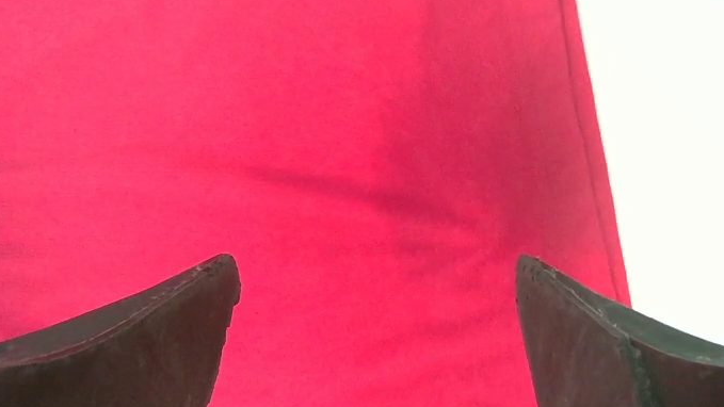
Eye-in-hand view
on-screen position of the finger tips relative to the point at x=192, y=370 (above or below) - Above.
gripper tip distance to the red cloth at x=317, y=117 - 11.0 cm.
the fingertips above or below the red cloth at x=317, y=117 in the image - Below.
